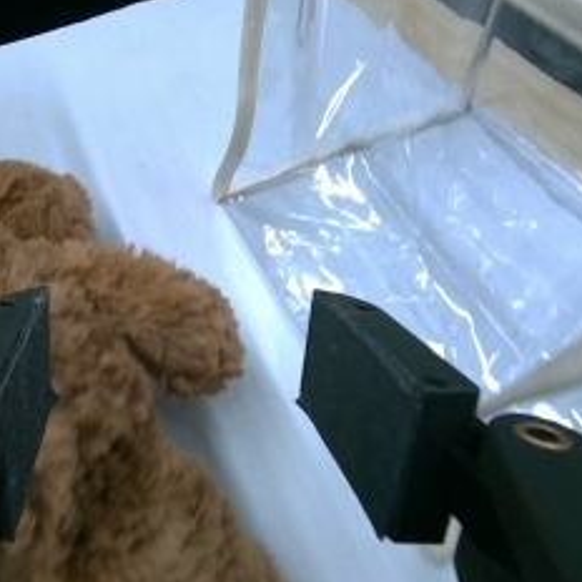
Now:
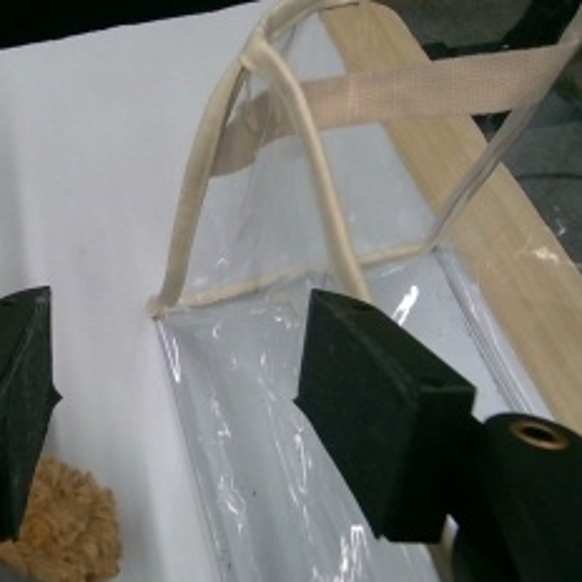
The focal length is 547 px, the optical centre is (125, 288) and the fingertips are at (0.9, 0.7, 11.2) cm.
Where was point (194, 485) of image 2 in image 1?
[294, 335]
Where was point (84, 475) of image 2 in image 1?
[196, 278]
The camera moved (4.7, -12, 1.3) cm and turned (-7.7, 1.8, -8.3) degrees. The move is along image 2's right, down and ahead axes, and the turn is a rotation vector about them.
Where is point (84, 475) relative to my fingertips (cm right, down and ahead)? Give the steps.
In image 1: (196, 278)
Lens distortion: small
With the camera's turn undone = (196, 278) rotated by (7.7, -1.8, 8.3) degrees = (185, 214)
Disparity in y = 214 - 475 = -261 px
Pixels from centre = 214 - 288 = -74 px
Depth = (focal length × move down - pixels from centre × move ahead) / disparity = (547 × (-12) - (-74) × 1.3) / (-261) = (-6564 - (-96.2)) / (-261) = -6467.8 / (-261) = 24.8 cm
Right of the camera = (x - centre x) × depth / focal length = (84 - 125) × 24.8 / 547 = -1.9 cm
Down from the camera = (y - centre y) × depth / focal length = (475 - 288) × 24.8 / 547 = 8.5 cm
From the fingertips = (right, down, depth) - fingertips = (-1.9, 8.5, 24.8) - (0.9, 0.7, 11.2) = (-2.8, 7.8, 13.6) cm
Between the fingers? no
